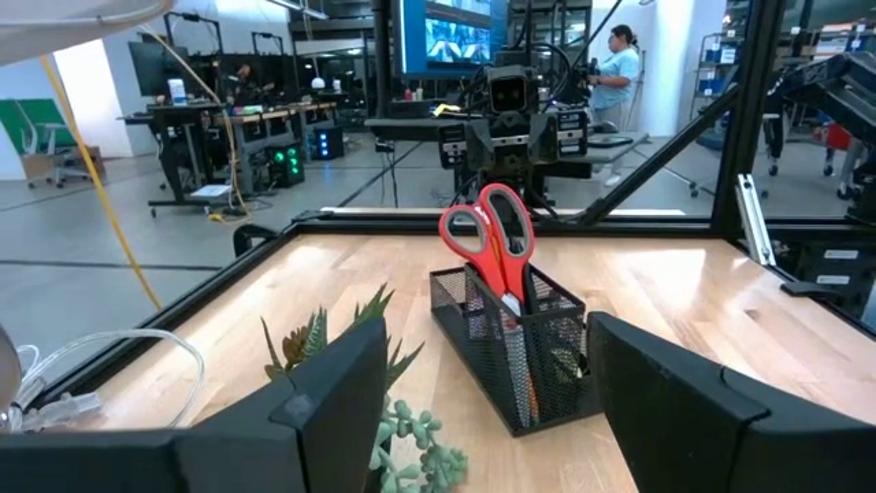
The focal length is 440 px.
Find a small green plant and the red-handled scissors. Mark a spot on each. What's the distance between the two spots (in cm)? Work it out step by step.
Small green plant: pixel (442, 467), depth: about 27.1 cm
Red-handled scissors: pixel (500, 264), depth: about 34.8 cm
Difference in the image plane: about 13.0 cm
Depth difference = 34.8 - 27.1 = 7.7 cm
Straight-line distance = sqrt(difference in the image plane^2 + depth difference^2) = sqrt(13.0^2 + 7.7^2) = 15.1 cm
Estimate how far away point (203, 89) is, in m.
3.88
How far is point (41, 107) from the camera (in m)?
4.34
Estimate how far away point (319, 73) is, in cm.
498.4
